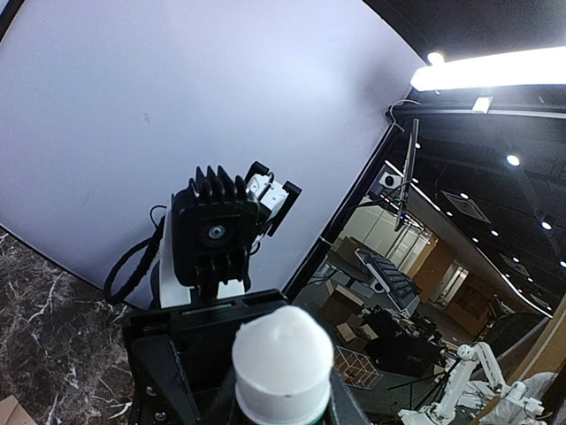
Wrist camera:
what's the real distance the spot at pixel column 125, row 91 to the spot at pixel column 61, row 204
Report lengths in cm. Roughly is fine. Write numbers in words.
thirty-one centimetres

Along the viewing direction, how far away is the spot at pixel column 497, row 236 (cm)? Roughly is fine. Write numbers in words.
four hundred sixty-five centimetres

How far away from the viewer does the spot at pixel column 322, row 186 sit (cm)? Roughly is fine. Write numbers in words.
seventy-two centimetres

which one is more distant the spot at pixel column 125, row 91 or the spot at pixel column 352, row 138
the spot at pixel column 352, row 138

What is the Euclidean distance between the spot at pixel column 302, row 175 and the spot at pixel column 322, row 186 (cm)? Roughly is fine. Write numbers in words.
six centimetres

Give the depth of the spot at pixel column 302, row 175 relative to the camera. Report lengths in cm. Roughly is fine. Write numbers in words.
seventy-one centimetres

